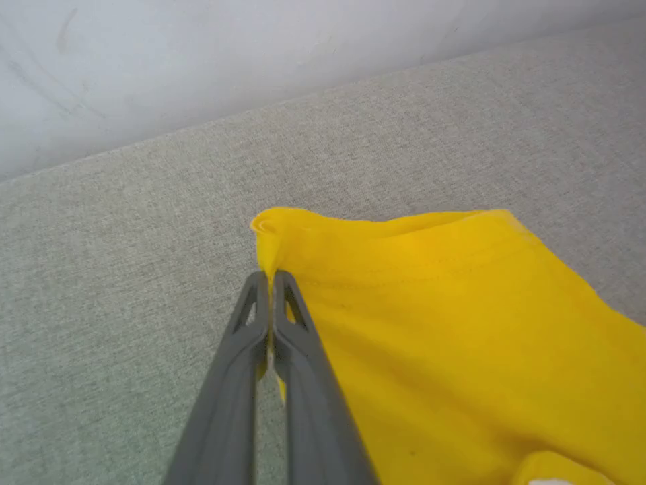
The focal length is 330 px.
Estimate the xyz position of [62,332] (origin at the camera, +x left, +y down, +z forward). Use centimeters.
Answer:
(10.1, 3.5, 11.8)

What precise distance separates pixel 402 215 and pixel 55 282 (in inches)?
6.20

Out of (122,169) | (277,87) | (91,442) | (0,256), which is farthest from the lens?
(277,87)

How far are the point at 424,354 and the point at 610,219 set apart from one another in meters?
0.134

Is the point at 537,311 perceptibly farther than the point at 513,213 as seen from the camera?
No

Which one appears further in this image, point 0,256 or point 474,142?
point 474,142

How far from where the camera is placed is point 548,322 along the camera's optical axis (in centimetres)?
14.9

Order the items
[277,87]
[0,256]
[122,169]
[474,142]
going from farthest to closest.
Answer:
[277,87]
[474,142]
[122,169]
[0,256]

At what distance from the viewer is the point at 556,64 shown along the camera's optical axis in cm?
26.3

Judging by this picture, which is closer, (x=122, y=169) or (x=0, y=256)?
(x=0, y=256)

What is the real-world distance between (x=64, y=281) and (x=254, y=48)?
0.665ft

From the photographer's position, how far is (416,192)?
17.5cm

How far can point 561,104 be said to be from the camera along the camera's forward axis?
234 mm

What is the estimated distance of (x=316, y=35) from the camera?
24.9 cm

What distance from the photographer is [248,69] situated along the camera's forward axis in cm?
25.1

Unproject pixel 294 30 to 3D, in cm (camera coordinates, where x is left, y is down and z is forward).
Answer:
(2.1, -15.6, 23.7)

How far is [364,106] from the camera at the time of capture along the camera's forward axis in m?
0.207

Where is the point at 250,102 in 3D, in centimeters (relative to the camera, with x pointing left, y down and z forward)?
(6.4, -12.4, 28.4)

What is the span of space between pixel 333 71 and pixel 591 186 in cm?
20.6

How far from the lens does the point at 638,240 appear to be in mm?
182

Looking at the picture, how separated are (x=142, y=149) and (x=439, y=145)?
166 millimetres

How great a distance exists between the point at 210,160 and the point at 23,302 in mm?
105

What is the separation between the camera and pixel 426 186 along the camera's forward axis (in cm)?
17.7
